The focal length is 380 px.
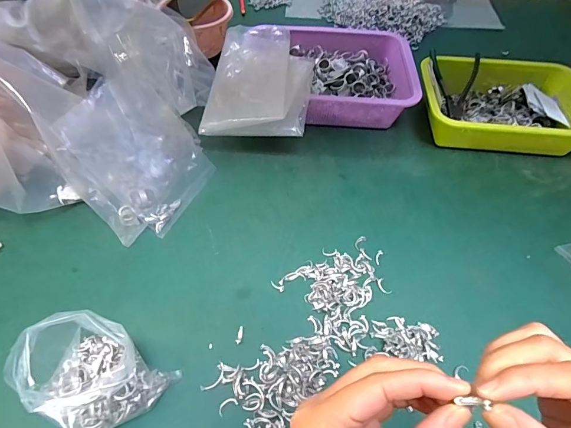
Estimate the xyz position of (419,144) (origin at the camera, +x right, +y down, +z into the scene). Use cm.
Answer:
(22.8, -11.9, 66.0)

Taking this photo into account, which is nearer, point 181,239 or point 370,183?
point 181,239

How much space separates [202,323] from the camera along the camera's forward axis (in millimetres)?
447

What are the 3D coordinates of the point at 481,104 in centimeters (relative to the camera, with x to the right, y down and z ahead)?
(35.8, -20.1, 71.3)

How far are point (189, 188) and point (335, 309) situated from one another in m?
0.278

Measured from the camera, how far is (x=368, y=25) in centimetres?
87.2

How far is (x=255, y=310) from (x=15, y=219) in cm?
36.6

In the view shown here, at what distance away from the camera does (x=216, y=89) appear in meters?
0.588

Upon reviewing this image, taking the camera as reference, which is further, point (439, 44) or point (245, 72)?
point (439, 44)

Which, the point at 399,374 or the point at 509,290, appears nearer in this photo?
the point at 399,374

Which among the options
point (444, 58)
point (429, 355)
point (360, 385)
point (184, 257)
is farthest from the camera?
point (444, 58)

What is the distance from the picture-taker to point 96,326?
0.345m

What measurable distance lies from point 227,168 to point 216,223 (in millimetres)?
107

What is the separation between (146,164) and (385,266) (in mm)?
368

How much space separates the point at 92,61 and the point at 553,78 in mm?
825

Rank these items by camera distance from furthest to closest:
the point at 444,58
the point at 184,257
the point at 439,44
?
the point at 439,44, the point at 444,58, the point at 184,257

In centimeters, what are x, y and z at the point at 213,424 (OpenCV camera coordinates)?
(-7.5, 21.6, 38.3)

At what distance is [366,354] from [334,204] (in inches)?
8.78

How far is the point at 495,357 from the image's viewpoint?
0.623ft

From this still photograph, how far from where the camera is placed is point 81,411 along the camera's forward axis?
13.21 inches

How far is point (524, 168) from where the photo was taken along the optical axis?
64.4 cm

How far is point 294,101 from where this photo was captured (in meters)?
0.572

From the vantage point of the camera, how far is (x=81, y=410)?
336 mm
